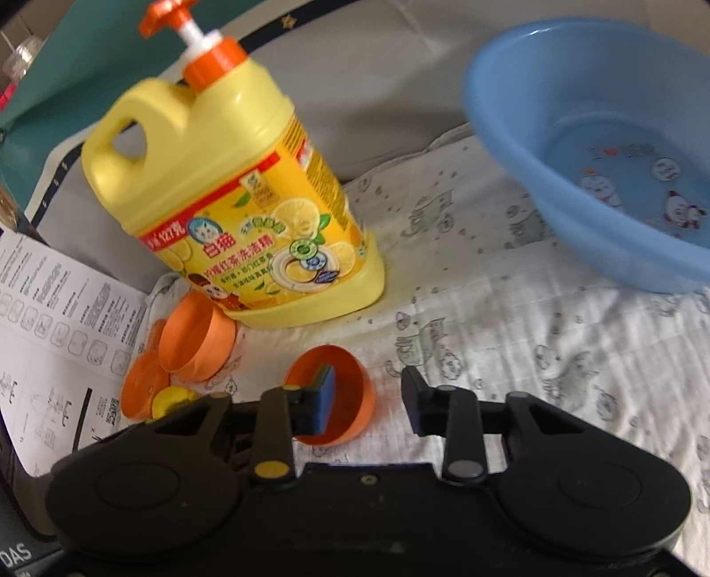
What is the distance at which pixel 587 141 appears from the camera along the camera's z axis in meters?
0.230

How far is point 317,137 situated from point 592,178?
0.839ft

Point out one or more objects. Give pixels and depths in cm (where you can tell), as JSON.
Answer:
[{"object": "larger light-orange bowl", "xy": [195, 337]}, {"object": "orange toy pan", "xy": [141, 391], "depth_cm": 32.8}, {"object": "blue basin", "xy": [599, 156], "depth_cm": 22.0}, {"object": "printed sheet", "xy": [53, 333]}, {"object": "tall yellow detergent jug", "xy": [230, 200], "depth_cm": 16.8}]

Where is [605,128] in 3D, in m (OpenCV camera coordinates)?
(0.229, -0.158, 0.226)

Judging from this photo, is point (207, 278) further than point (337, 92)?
No

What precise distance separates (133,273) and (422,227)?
0.508 metres

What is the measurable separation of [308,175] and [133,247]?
0.426 metres

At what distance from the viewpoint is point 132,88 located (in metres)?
0.125

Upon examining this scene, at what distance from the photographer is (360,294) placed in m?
0.245

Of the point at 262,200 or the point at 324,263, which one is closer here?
the point at 262,200

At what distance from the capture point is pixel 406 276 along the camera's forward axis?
0.256m

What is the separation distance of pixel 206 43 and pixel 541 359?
0.846 ft

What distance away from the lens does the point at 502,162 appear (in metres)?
0.148

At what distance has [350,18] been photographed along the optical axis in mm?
220

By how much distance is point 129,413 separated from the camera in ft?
0.984

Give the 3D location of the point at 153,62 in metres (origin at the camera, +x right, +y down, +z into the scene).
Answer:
(-0.243, -0.261, 0.244)

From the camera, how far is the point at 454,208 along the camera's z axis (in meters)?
0.261

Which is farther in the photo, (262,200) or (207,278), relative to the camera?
(207,278)
